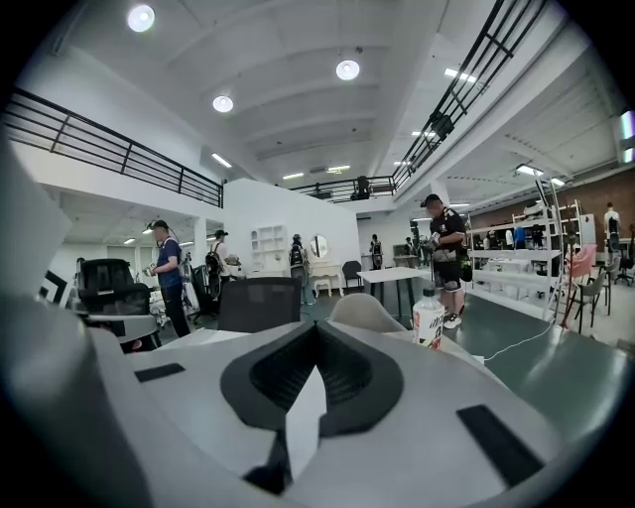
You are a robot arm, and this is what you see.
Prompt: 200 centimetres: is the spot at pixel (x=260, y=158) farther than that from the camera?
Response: yes

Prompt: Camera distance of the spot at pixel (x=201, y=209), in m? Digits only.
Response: 3.169

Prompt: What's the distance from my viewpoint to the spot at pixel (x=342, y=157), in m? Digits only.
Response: 5.278

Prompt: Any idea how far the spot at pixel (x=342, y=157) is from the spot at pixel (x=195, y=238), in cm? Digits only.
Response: 563.1

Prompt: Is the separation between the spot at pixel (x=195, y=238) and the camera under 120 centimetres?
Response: no

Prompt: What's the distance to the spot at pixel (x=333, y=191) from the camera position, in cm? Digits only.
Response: 494.9

